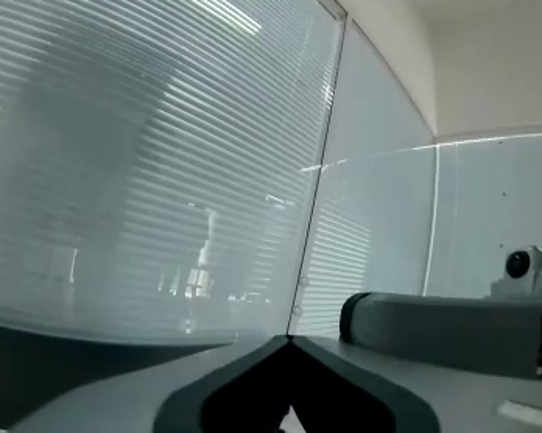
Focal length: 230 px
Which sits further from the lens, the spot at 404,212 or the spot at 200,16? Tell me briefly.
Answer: The spot at 404,212, I'd say.
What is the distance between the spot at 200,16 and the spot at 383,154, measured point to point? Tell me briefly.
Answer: Best guess: 894 mm.
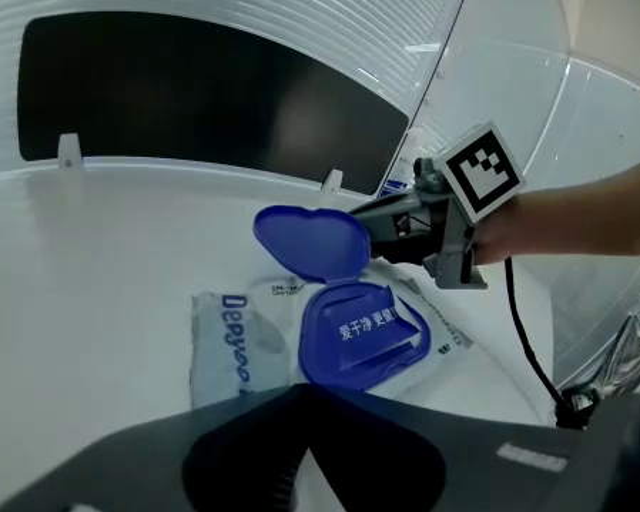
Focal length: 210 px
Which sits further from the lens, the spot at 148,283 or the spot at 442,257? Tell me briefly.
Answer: The spot at 442,257, I'd say.
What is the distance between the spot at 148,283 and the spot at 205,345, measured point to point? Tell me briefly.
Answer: Best guess: 73 mm.
